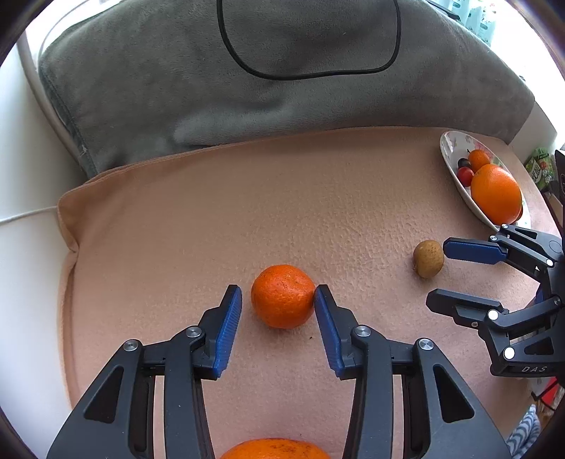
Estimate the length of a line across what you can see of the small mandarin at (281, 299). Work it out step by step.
Real size: about 3.9 cm
Edge pixels: (279, 329), (285, 264)
Size in pixels = sqrt((285 - 279)^2 + (329 - 264)^2) = 65 px
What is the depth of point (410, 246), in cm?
16.0
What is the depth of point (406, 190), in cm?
18.8
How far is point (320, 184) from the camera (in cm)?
18.9
